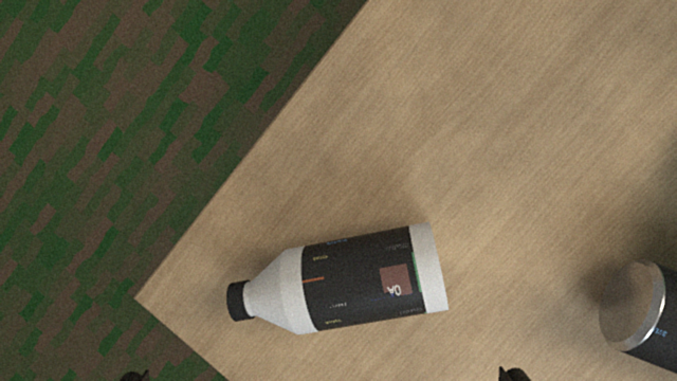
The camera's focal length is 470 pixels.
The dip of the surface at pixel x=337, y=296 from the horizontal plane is 1 deg.
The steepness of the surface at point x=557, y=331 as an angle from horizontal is 0 deg.
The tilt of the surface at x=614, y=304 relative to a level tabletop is 90 deg.
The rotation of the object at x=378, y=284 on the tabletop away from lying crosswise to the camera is 13 deg.
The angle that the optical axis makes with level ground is 80 deg.
